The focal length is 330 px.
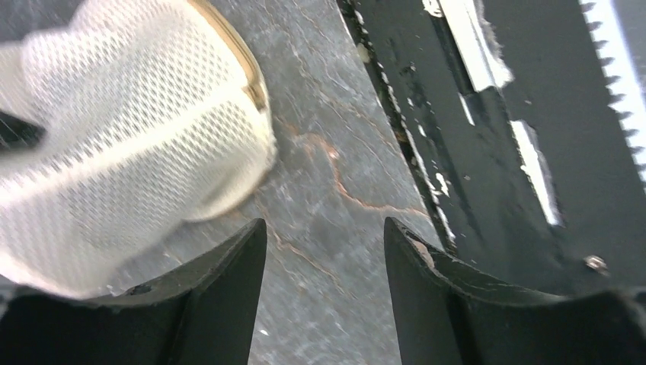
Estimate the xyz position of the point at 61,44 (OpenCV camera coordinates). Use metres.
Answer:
(-0.154, -0.080, 0.187)

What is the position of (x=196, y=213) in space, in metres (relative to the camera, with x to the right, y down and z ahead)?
(-0.091, 0.020, 0.226)

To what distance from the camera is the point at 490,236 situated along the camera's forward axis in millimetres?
217

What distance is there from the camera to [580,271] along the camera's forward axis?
20.7 cm

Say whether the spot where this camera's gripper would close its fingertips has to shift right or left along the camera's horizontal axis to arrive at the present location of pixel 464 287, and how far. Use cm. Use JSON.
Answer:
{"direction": "right", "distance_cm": 3.2}

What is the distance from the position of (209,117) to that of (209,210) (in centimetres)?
7.2

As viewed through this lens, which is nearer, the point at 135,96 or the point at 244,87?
the point at 135,96

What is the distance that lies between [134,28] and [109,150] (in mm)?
84

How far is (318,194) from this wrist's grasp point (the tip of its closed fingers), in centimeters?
9.1

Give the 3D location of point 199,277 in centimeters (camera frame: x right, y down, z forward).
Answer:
(-3.2, 2.3, 8.2)

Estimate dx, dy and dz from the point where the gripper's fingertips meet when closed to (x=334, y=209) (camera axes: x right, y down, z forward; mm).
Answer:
(6, 0, 90)

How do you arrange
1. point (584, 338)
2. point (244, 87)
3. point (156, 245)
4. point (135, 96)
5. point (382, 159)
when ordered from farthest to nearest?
point (156, 245) → point (382, 159) → point (244, 87) → point (135, 96) → point (584, 338)

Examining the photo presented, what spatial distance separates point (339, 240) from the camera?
243mm

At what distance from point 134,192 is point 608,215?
280mm

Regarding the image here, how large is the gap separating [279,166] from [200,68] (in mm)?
83

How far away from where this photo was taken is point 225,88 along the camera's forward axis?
19.5cm

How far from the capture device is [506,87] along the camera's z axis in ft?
0.646

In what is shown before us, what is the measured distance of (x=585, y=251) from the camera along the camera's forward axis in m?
0.205

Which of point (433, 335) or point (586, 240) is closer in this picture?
point (433, 335)

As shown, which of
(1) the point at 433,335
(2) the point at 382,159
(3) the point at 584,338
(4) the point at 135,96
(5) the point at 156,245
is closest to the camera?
(3) the point at 584,338

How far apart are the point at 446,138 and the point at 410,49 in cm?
6.1

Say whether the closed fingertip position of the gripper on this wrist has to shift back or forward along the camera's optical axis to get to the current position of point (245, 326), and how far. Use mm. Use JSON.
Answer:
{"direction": "back", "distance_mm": 40}

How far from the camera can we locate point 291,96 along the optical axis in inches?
9.03

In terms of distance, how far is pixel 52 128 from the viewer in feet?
0.565

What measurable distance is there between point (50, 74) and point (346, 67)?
17.3 centimetres

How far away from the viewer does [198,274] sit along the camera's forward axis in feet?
0.275
